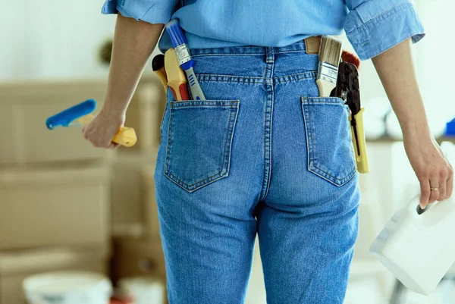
1. What distance is the blue roller sleeve at column 70, row 114 from the camera at?
6.3 ft
2. is the paintbrush at column 328, row 64 more distant from the lens than the paint roller
No
3. Range to the metal tool?
5.3 ft
4. How far into the scene is the spot at column 406, row 112, counting from the camera?
5.1 ft
5. How far apart are the paintbrush at column 328, row 64 and the blue roller sleeve at column 70, row 114 in real space, point to point?
2.1 ft
6. Depth of the spot at column 270, row 259 from the viewer?
5.2 ft
